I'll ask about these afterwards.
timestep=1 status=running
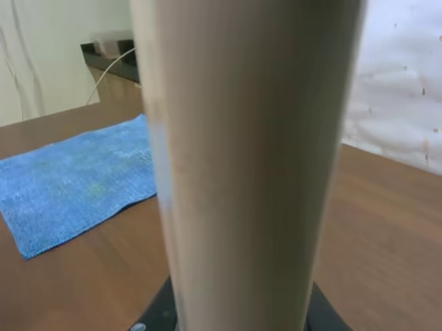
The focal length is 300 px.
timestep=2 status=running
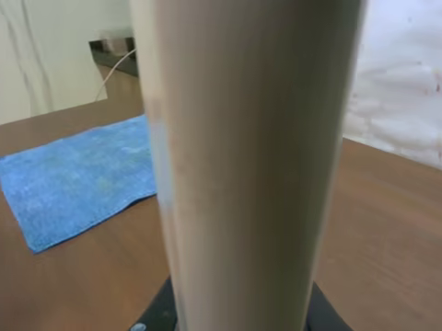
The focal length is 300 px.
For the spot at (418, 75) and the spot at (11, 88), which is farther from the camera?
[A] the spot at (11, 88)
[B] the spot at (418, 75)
[A]
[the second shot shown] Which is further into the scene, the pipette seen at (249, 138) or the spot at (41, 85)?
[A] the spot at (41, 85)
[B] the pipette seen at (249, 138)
[A]
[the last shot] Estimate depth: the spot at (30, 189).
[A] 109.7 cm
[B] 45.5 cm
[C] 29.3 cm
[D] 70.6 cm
[B]
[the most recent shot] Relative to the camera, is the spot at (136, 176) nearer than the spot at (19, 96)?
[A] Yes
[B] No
[A]
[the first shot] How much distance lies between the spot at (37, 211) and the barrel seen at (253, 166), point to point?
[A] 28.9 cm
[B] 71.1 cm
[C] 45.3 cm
[C]
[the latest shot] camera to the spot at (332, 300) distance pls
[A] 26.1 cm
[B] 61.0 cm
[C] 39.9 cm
[A]
